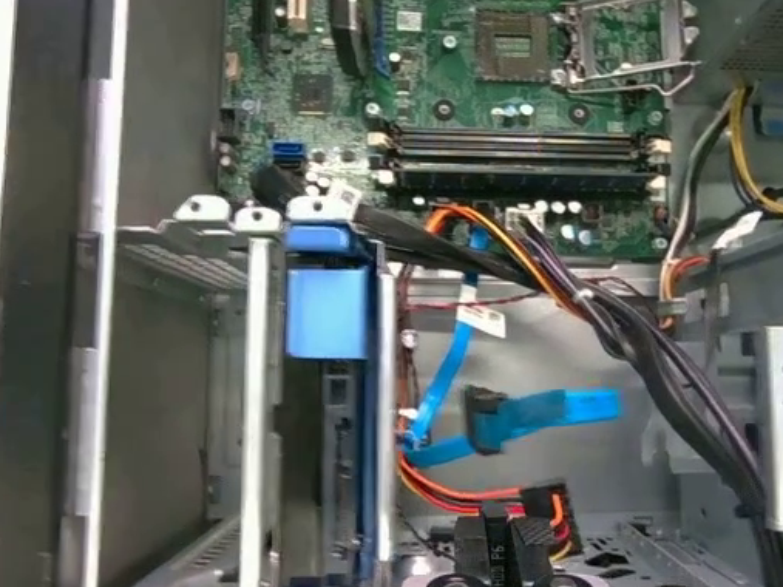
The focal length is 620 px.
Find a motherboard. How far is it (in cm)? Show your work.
Position in the image: (496, 71)
Edge pixels: (226, 67), (670, 99)
Apparent size = √((670 − 226)² + (99 − 67)²) = 445 px
Actual size ≈ 24.4 cm
Depth = focal length × actual size / apparent size = 620 × 24.4 / 445 = 34.0 cm
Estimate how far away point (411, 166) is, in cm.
32.3
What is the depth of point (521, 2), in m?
0.34
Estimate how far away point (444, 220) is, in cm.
30.0
